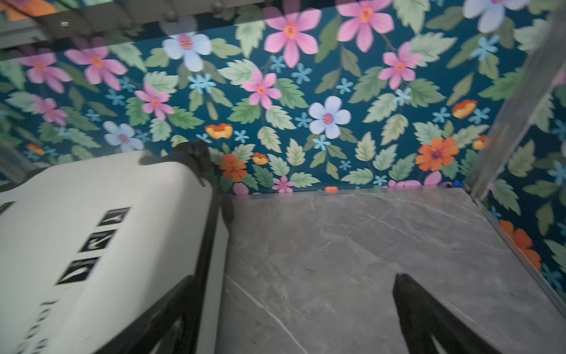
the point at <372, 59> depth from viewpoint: 35 centimetres.
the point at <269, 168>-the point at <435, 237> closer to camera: The point at <435, 237>.
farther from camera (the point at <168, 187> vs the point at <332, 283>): The point at <332, 283>.
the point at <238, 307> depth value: 34 centimetres.
